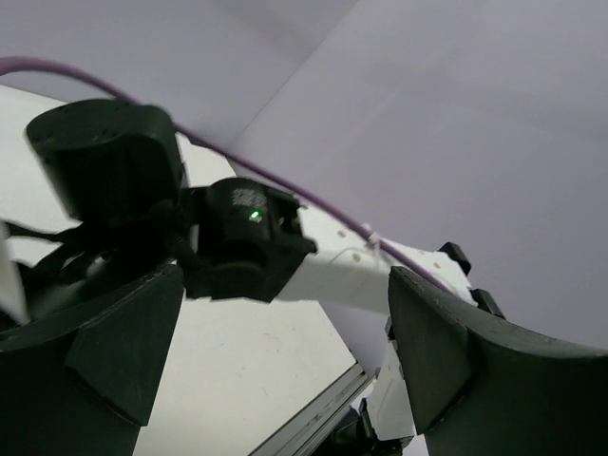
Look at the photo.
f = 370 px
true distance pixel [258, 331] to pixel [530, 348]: 65.5 cm
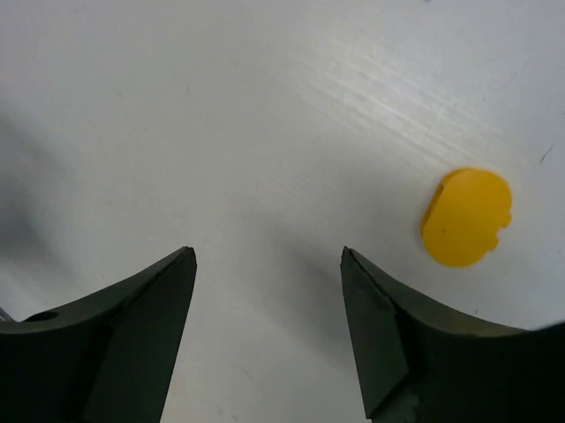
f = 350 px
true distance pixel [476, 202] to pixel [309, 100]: 13.4 cm
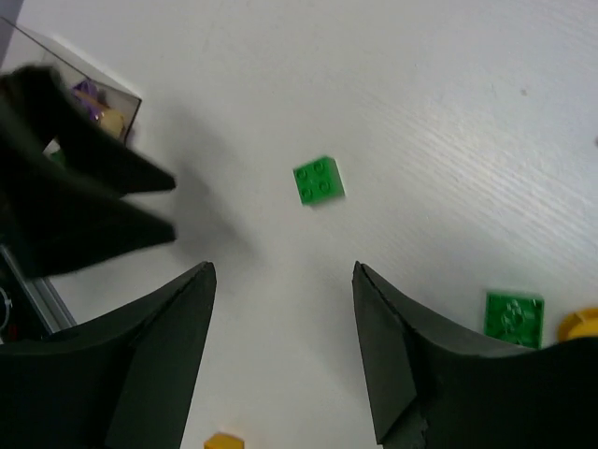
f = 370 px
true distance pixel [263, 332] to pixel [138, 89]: 31.1 cm
